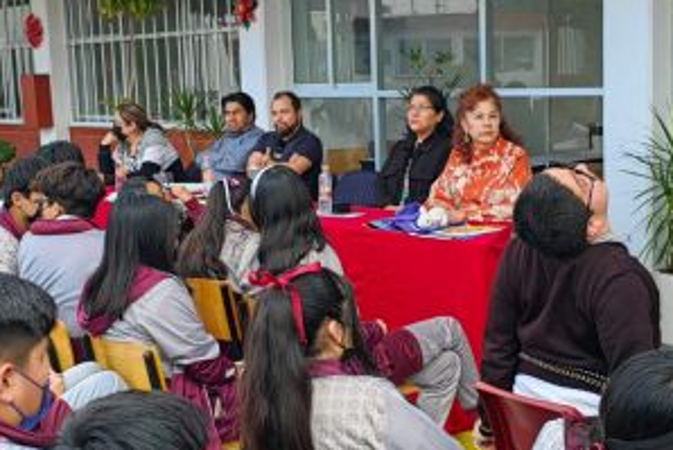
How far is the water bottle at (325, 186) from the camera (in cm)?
520.3
